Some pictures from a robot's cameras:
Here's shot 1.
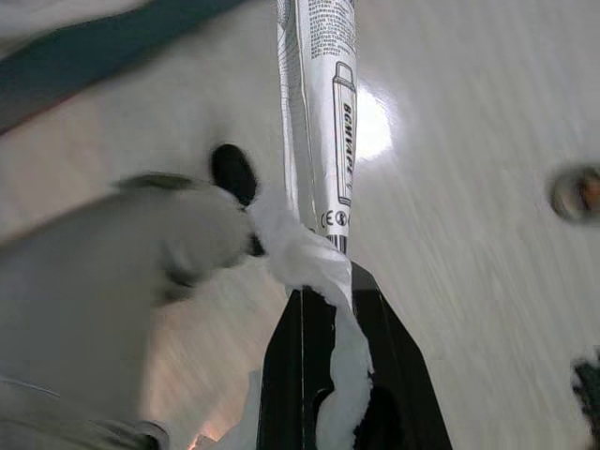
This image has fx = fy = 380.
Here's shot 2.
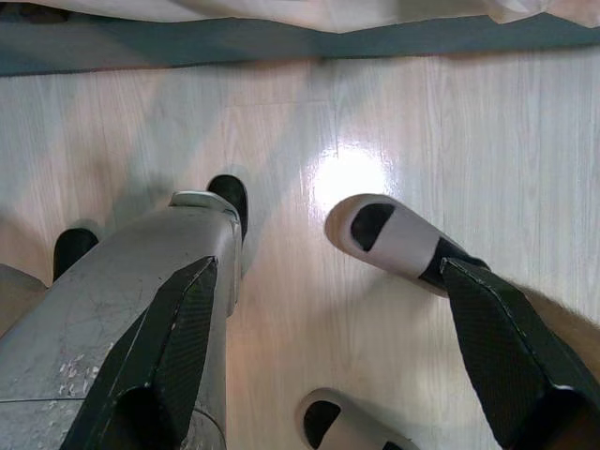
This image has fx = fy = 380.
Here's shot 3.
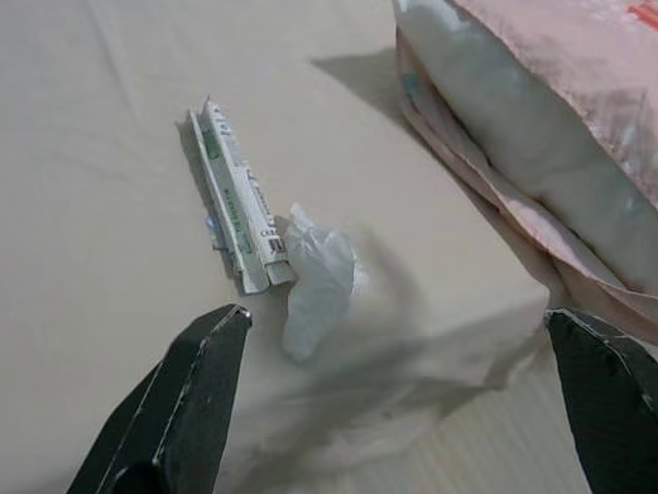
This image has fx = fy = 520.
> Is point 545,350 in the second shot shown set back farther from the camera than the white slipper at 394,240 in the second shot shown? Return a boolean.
False
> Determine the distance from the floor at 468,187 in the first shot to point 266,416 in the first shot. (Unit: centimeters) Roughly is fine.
69
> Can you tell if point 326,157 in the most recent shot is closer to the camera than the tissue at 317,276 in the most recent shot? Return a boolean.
False
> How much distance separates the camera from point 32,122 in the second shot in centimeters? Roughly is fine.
59
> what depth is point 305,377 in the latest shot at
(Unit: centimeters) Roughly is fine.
32
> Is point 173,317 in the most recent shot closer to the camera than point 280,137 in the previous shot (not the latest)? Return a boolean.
True
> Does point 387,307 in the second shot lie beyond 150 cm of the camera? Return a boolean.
False
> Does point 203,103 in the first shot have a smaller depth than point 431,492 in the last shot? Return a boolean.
True
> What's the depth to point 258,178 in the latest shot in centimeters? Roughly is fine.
38
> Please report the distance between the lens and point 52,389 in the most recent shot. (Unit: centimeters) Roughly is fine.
26
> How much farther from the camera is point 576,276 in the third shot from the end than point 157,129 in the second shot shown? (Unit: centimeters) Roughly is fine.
10
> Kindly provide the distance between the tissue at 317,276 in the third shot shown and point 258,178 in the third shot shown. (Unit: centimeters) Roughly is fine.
9
